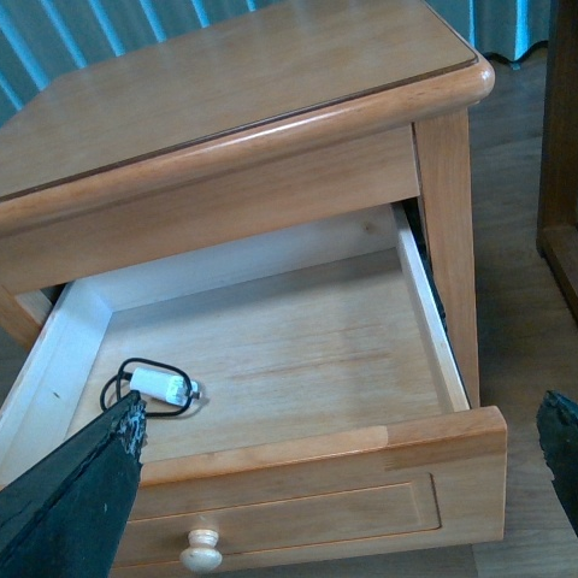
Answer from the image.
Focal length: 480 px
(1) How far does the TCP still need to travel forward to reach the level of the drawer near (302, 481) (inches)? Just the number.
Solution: 3.8
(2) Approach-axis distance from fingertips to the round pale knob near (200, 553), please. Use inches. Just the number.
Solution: 3.7
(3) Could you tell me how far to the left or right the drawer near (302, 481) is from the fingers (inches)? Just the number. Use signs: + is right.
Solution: -0.1
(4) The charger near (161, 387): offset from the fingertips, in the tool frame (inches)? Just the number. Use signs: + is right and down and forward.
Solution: -4.7, +8.0, +9.4
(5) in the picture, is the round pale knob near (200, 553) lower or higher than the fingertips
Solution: lower
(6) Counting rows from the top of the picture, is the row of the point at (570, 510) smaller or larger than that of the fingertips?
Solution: larger
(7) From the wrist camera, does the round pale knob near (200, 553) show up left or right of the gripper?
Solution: left
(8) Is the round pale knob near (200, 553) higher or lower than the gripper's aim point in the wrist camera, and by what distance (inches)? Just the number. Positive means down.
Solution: +8.2
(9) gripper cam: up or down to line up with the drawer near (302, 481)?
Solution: down
